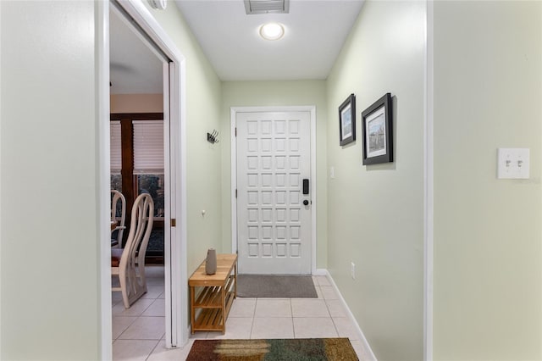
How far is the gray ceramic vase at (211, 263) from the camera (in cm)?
224.0
